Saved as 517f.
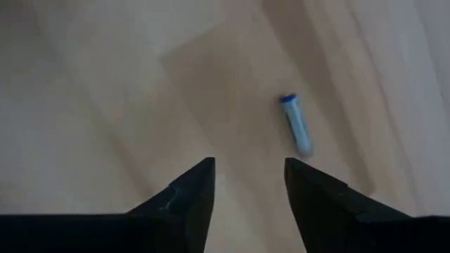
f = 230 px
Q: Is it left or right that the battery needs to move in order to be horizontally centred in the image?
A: left
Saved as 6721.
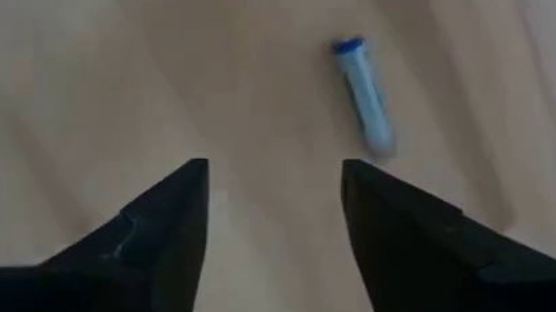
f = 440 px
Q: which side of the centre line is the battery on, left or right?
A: right
